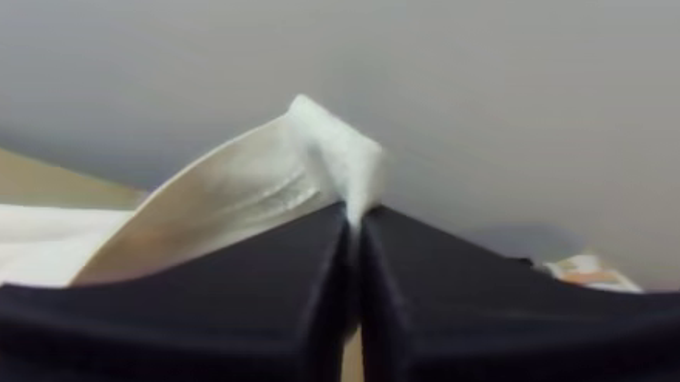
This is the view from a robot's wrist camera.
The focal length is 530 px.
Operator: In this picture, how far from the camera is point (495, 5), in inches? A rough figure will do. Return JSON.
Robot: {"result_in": 21}
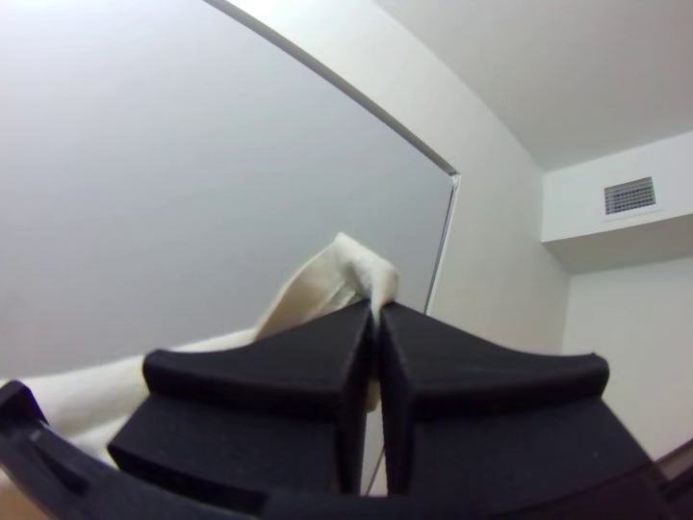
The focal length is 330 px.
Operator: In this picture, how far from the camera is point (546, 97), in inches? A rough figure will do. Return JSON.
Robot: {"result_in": 39}
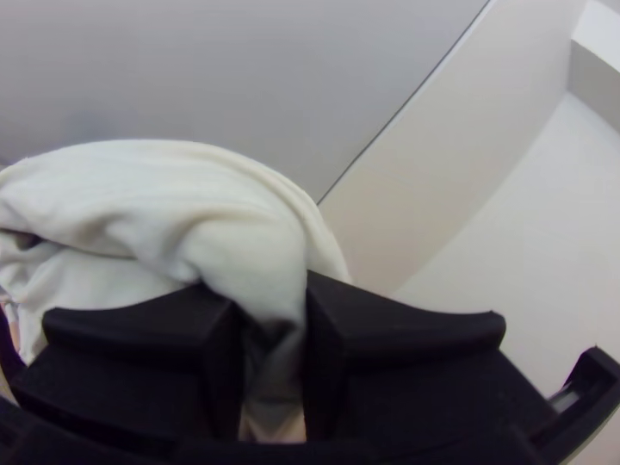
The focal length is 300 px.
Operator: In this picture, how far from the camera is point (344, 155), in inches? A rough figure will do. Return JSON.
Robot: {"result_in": 22}
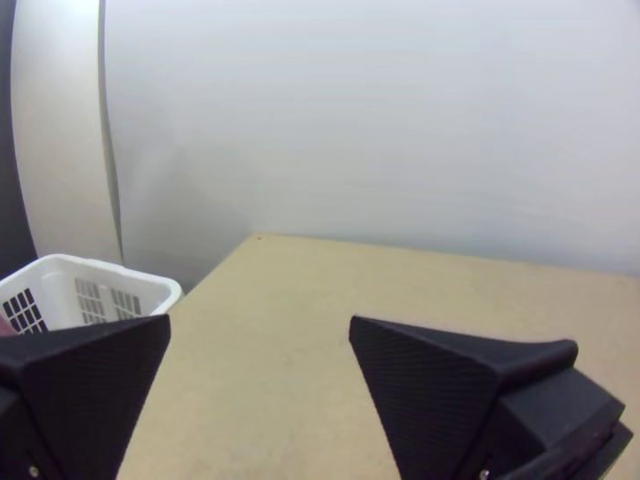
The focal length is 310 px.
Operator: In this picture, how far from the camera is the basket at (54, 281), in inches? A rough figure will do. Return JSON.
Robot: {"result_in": 18}
